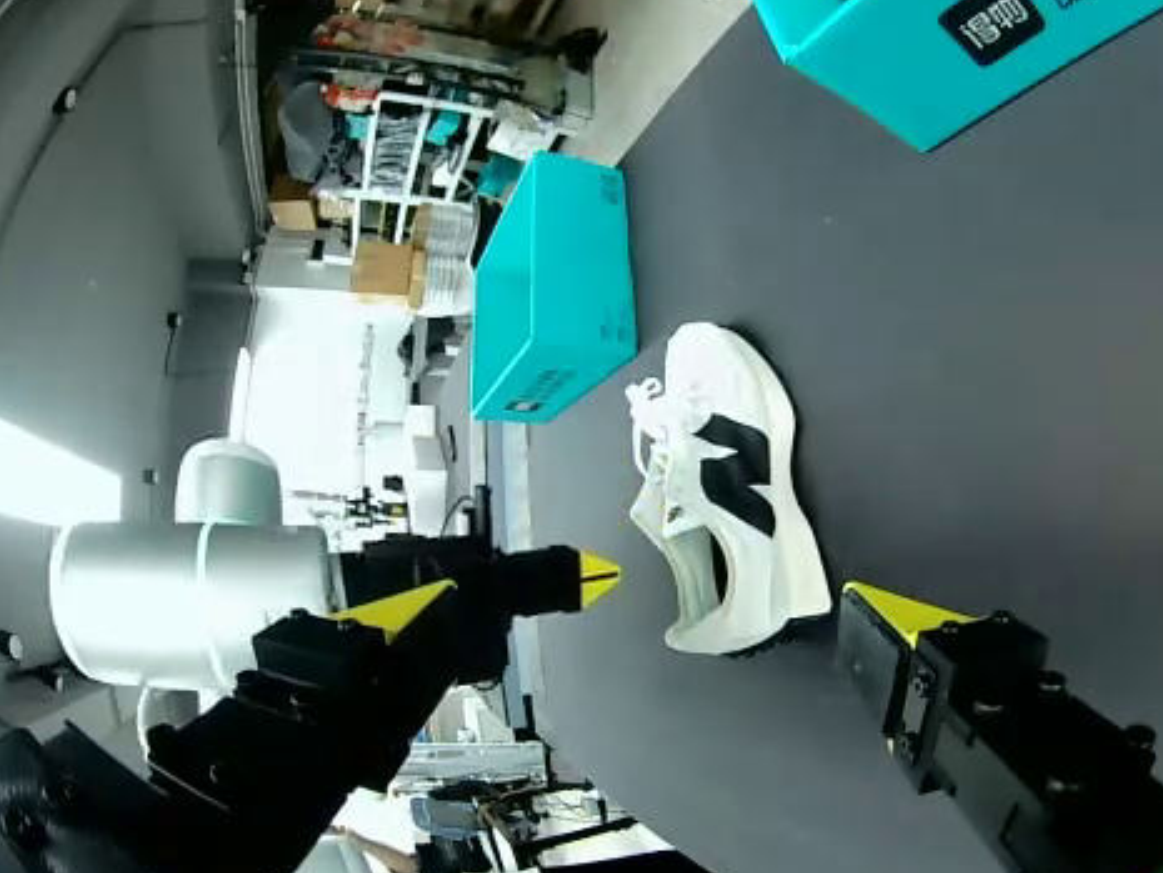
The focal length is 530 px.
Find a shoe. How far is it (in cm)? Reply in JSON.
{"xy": [721, 428], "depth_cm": 40.8}
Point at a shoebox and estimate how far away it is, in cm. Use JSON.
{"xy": [944, 48], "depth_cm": 21.4}
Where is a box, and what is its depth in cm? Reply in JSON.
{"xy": [293, 208], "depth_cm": 376.2}
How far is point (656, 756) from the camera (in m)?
0.56
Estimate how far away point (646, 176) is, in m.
0.67
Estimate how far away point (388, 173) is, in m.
3.36
